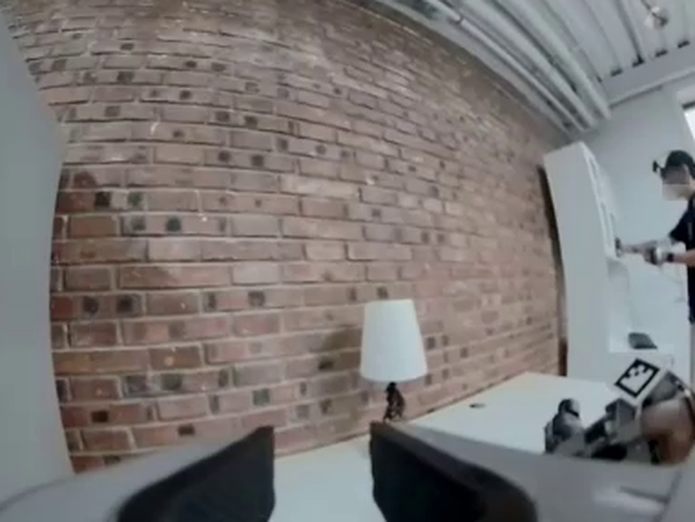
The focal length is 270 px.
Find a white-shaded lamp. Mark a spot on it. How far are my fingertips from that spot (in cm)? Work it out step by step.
Where the fingertips would meet: at (328, 415), depth ~ 11.0 cm
White-shaded lamp: at (394, 347), depth ~ 56.8 cm
Ahead = object depth - fingertip depth = 56.8 - 11.0 = 45.8 cm
Right of the fingertips ~ 17.3 cm
Down from the fingertips ~ 7.2 cm
Total distance = sqrt(ahead**2 + right**2 + down**2) = sqrt(45.8**2 + 17.3**2 + 7.2**2) = 49.5 cm
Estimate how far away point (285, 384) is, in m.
0.642
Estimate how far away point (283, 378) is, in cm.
64.1
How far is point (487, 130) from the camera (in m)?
1.089
